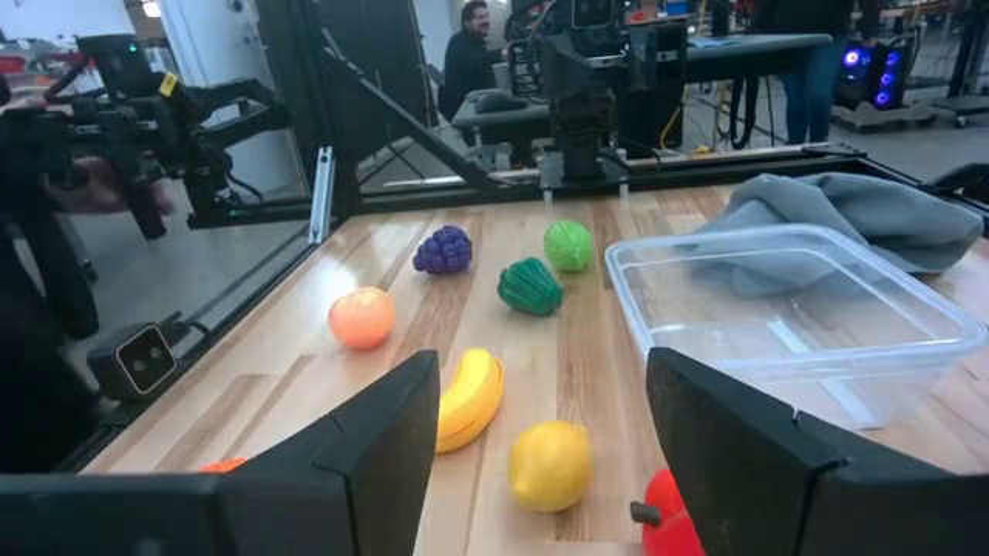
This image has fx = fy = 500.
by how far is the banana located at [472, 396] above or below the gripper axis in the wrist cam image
12.1 cm down
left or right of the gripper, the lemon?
right
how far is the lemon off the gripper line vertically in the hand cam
11.5 cm down
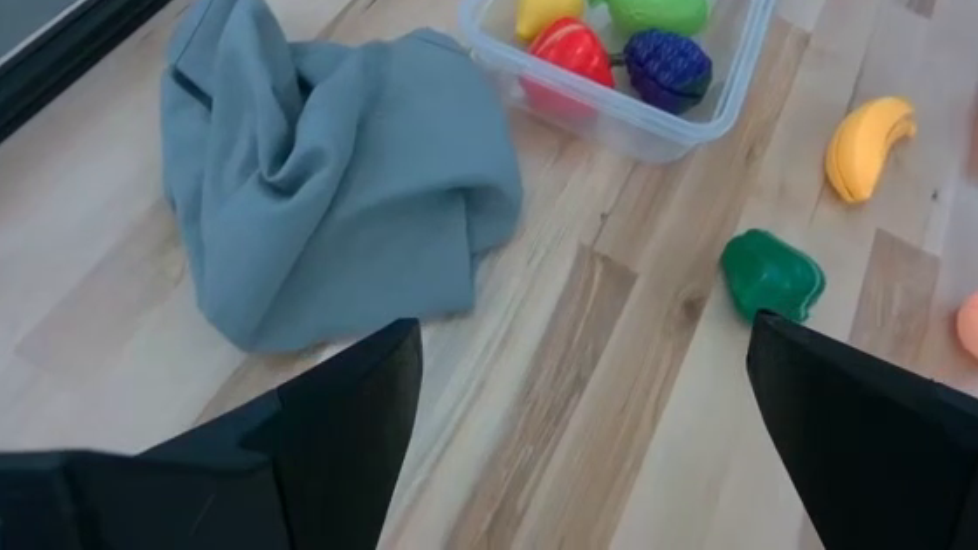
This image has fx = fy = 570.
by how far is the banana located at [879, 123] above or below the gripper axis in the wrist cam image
0.2 cm up
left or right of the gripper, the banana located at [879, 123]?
right
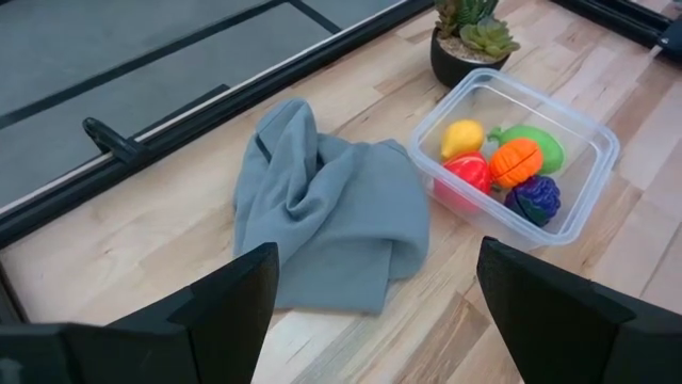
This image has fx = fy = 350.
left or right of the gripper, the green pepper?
right
